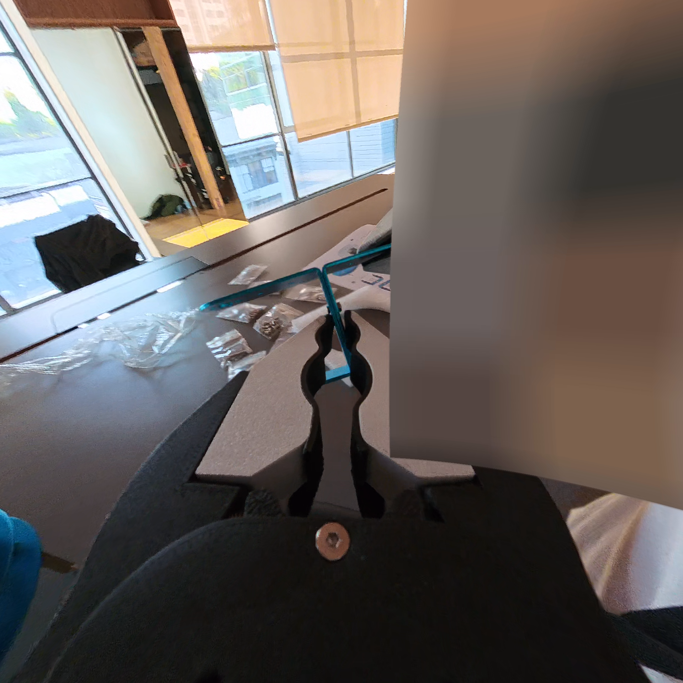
Looking at this photo, would you say the point at x=194, y=385 is nearer to the camera than the point at x=327, y=57? Return a boolean.

true

Along the viewing direction, how far away is the point at x=104, y=284? A rough figure will do.

That's 55 centimeters.

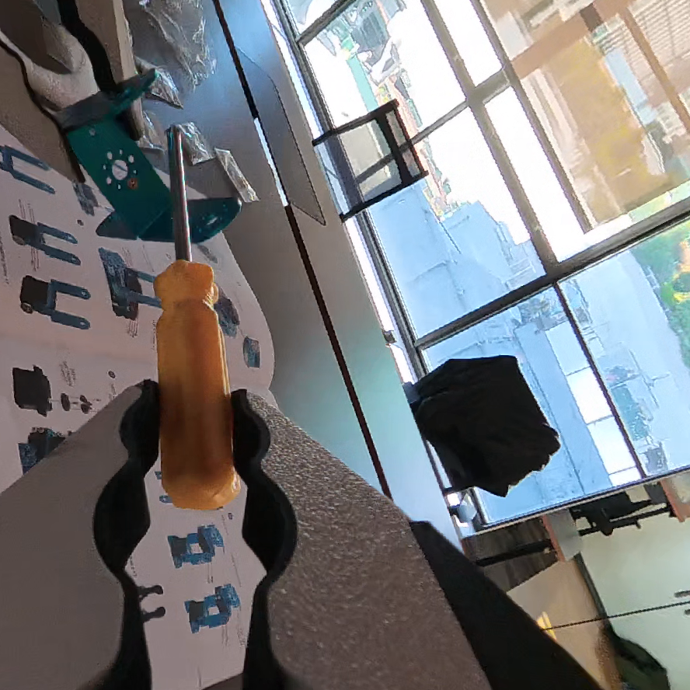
Looking at this photo, would you say the point at x=642, y=44 is nearer to the camera than the point at x=193, y=35? Return a boolean.

false

Along the viewing direction, how far away is the point at x=506, y=520? A rough figure will do.

That's 356 centimeters.

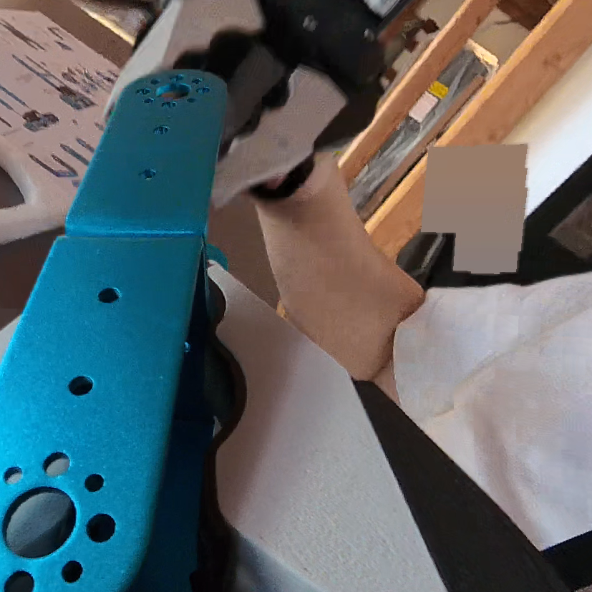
Looking at this photo, would you say the point at x=534, y=557 is nearer to the camera than the point at x=236, y=294? Return a boolean.

true

Along the viewing direction, how far away is the point at x=270, y=351? A rough figure will do.

That's 10 centimeters.

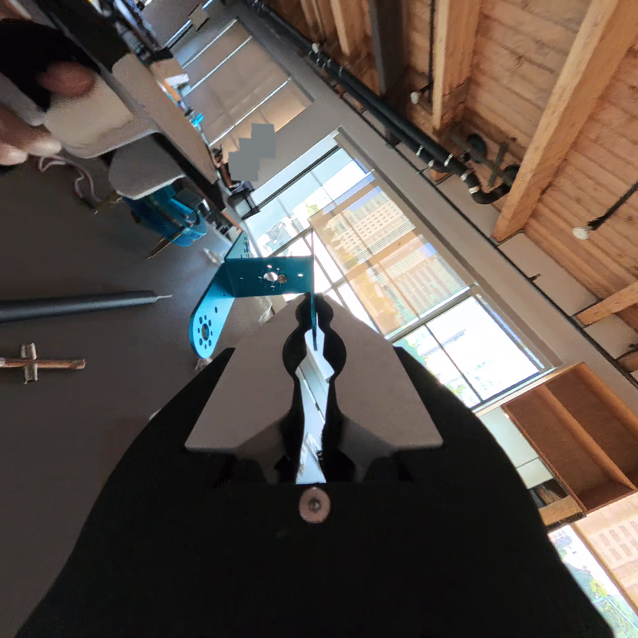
Looking at this photo, would you say the point at x=350, y=28 is nearer to the camera than the point at x=331, y=96? Return a boolean.

true

Along the viewing direction, how far away is the point at x=595, y=296? A rough figure will do.

That's 277 centimeters.

